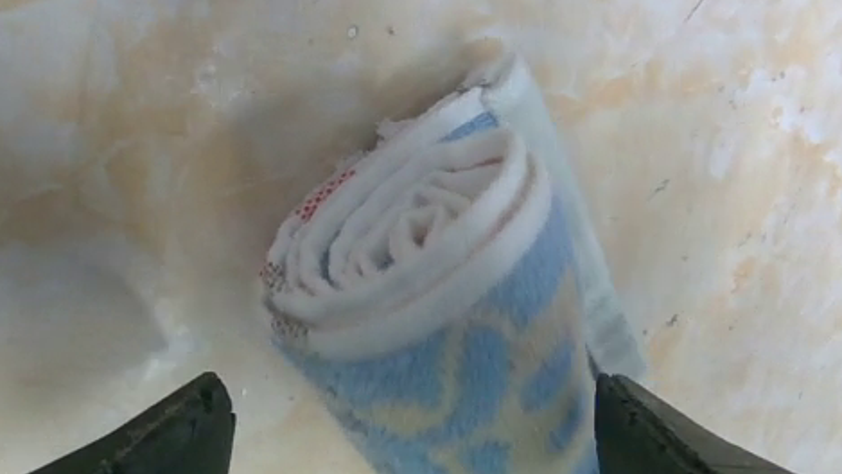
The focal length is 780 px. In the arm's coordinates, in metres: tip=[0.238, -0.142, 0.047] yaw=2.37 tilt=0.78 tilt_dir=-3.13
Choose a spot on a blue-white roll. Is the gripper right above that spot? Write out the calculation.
Blue-white roll: pixel (446, 313)
Where the gripper would land: (411, 394)
Error right in the picture: about 0.000 m
Error up in the picture: about 0.021 m
Picture right, in the arm's axes = (cos(yaw), sin(yaw)) = (cos(2.37), sin(2.37)) = (-0.717, 0.697)
Picture up, in the arm's axes = (-sin(yaw), cos(yaw)) = (-0.697, -0.717)
Move = error right * picture right + error up * picture up = 0.000 * (-0.717, 0.697) + 0.021 * (-0.697, -0.717) = (-0.015, -0.015) m
New position = tip + move = (0.238, -0.142) + (-0.015, -0.015) = (0.223, -0.157) m
Length of the move = sqrt((-0.015)^2 + (-0.015)^2) = 0.021 m
Lined up (within 0.02 m)? 0.021 >= 0.02, so no
